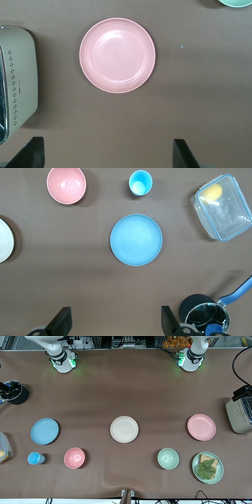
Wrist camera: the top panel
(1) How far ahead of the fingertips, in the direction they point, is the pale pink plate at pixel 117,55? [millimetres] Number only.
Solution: 435
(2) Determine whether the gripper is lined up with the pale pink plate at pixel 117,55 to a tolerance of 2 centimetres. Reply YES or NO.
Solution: NO.
